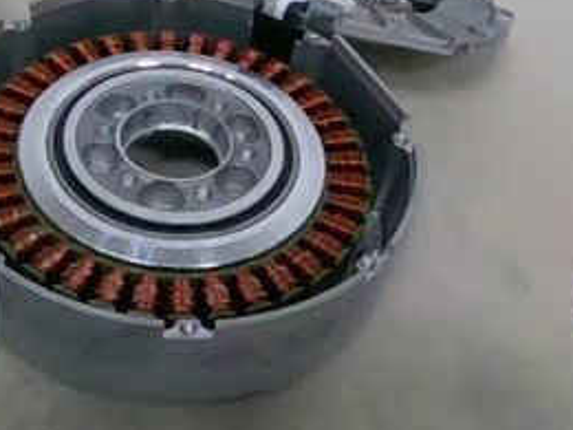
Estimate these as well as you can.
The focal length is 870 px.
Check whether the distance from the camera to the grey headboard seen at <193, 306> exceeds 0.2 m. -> Not visible.
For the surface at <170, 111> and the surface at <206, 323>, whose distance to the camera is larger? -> surface at <170, 111>
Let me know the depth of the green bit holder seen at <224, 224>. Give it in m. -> Green bit holder not visible.
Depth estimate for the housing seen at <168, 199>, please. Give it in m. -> 0.156
